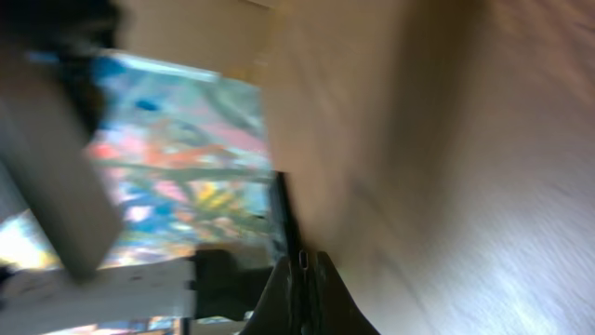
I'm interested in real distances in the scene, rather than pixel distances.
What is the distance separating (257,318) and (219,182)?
1201 mm

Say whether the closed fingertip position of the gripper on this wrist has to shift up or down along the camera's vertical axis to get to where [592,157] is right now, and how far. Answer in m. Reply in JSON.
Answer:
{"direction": "up", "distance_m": 0.039}

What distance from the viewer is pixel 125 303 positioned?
345 mm

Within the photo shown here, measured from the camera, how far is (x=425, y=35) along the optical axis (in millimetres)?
284

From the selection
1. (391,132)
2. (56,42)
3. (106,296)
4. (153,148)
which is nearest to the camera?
(56,42)

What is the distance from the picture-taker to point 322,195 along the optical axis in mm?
442

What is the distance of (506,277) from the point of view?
204 millimetres

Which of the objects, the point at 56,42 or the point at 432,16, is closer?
the point at 56,42

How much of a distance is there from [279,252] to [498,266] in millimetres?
332

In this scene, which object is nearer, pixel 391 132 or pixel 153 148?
pixel 391 132

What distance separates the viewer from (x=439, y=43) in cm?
26.9

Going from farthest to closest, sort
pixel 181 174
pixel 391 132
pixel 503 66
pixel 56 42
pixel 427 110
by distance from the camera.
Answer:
pixel 181 174
pixel 391 132
pixel 427 110
pixel 503 66
pixel 56 42

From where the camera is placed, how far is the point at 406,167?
11.62 inches

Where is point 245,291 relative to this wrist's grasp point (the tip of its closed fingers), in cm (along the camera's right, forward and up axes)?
(-6.7, 31.7, -13.7)

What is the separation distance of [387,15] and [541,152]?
223mm

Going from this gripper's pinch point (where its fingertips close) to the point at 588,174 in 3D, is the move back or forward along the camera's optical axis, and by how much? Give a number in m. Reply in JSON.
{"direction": "forward", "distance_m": 0.073}

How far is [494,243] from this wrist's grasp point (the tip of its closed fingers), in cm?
18.6

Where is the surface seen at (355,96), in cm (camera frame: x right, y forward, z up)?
(7.7, 38.2, 8.8)

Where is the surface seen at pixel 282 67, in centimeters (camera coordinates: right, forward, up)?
(-2.6, 63.1, 20.6)

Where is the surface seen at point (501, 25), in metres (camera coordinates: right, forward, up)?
(0.151, 0.219, 0.103)

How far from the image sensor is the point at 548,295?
181 mm

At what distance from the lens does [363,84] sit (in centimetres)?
36.9

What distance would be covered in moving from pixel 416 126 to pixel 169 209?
1.253 m

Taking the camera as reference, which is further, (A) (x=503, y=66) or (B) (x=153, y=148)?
(B) (x=153, y=148)

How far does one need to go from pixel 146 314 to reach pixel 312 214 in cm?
25.3

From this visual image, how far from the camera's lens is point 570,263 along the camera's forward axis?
173mm

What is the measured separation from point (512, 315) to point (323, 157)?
11.47 inches
